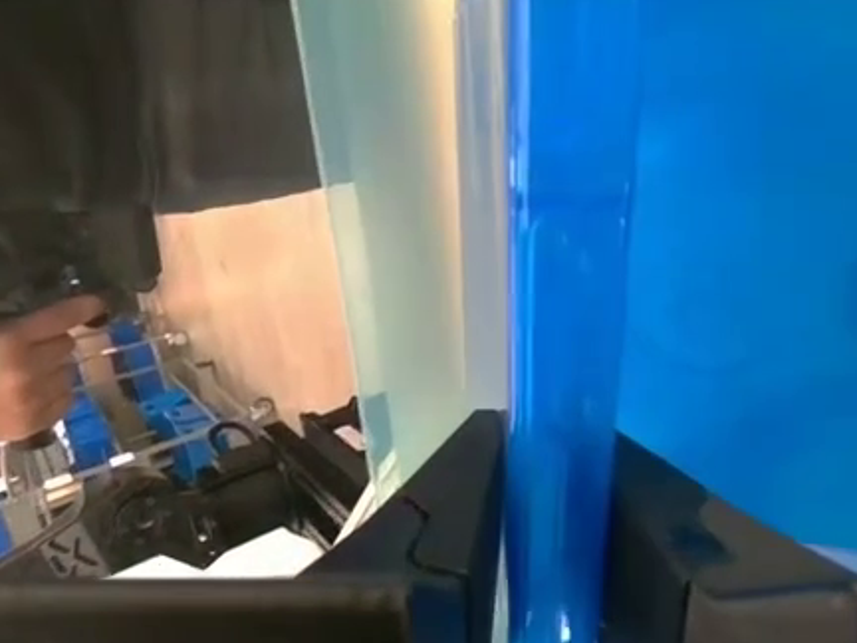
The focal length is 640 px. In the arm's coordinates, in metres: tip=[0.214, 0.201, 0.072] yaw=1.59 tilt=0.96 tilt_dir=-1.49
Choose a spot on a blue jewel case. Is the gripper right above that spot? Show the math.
Blue jewel case: at (794, 274)
Where the gripper would land: (792, 332)
Offset right in the picture ≈ -0.003 m
Offset up in the picture ≈ 0.013 m
Picture right, in the arm's axes = (cos(yaw), sin(yaw)) = (cos(1.59), sin(1.59)) = (-0.019, 1.000)
Picture up, in the arm's axes = (-sin(yaw), cos(yaw)) = (-1.000, -0.019)
Move = offset right × picture right + offset up × picture up = -0.003 × (-0.019, 1.000) + 0.013 × (-1.000, -0.019) = (-0.013, -0.003) m
Target = tip + move = (0.214, 0.201) + (-0.013, -0.003) = (0.201, 0.198) m
Length of the move = √((-0.013)² + (-0.003)²) = 0.013 m
Lined up (within 0.02 m)? 0.013 < 0.02, so yes
